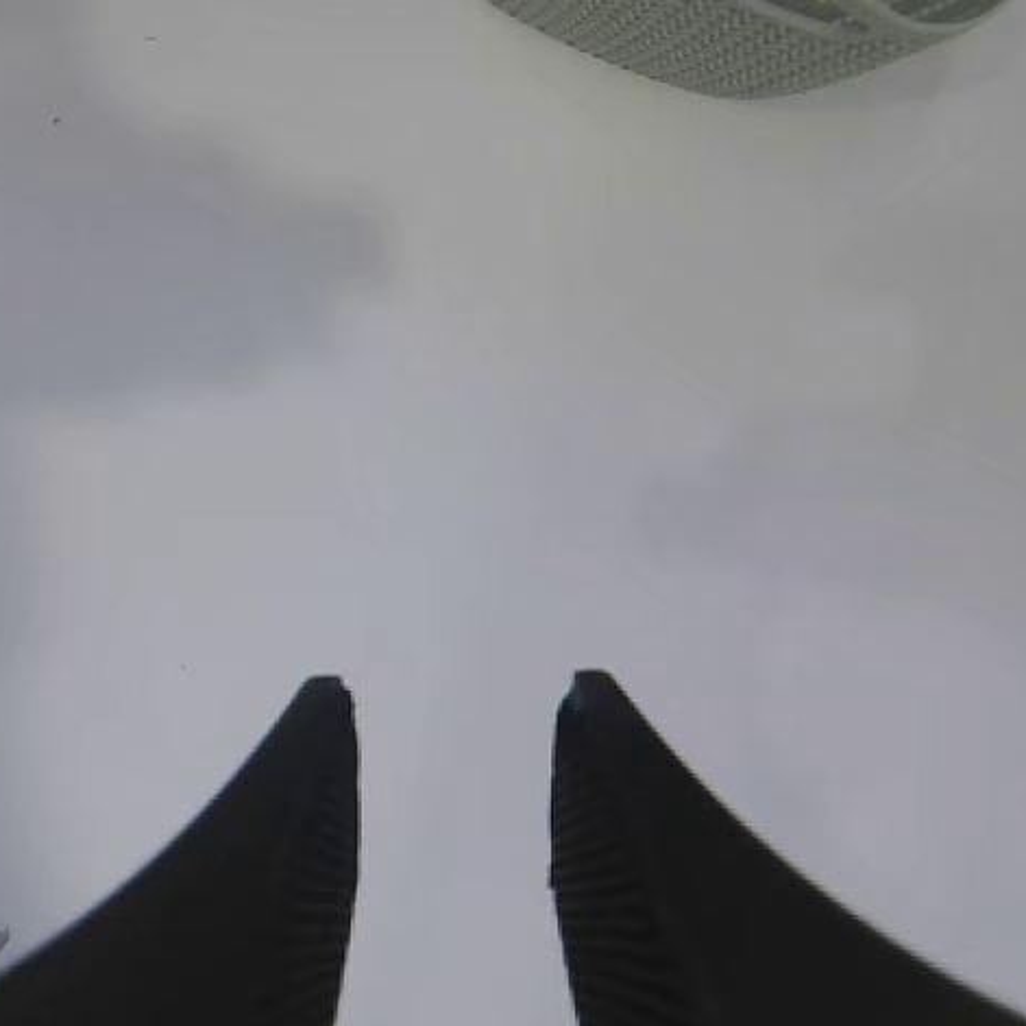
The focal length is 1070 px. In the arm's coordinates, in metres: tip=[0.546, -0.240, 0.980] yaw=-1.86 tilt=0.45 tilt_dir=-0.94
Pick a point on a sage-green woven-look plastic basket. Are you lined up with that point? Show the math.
Sage-green woven-look plastic basket: pixel (726, 49)
Going straight down, the gripper lands at: (250, 522)
Gap right in the picture ~ 0.129 m
Gap up in the picture ~ 0.131 m
Picture right, in the arm's axes = (cos(yaw), sin(yaw)) = (cos(-1.86), sin(-1.86)) = (-0.285, -0.958)
Picture up, in the arm's axes = (-sin(yaw), cos(yaw)) = (0.958, -0.285)
Move = gap right * picture right + gap up * picture up = 0.129 * (-0.285, -0.958) + 0.131 * (0.958, -0.285) = (0.089, -0.161) m
Target = tip + move = (0.546, -0.240) + (0.089, -0.161) = (0.635, -0.401) m
Distance to move = sqrt(0.089**2 + (-0.161)**2) = 0.184 m
Lined up (within 0.02 m)? 0.184 >= 0.02, so no
